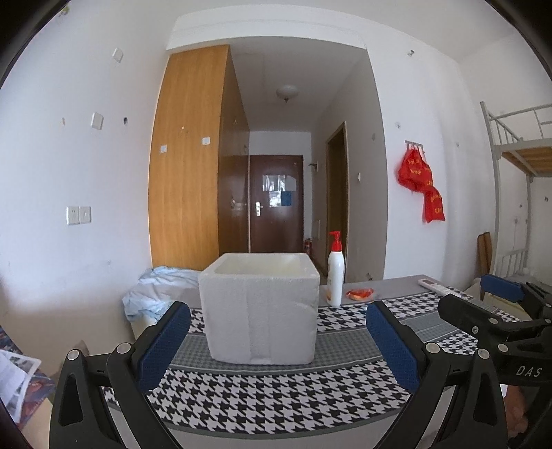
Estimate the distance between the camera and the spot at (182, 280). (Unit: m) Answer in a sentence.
It's roughly 1.34 m from the lens.

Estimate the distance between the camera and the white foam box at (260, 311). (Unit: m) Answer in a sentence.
It's roughly 0.30 m from the lens.

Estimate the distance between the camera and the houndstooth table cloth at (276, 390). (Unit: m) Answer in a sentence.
It's roughly 0.26 m from the lens.

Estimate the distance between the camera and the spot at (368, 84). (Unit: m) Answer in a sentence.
It's roughly 1.40 m from the lens.

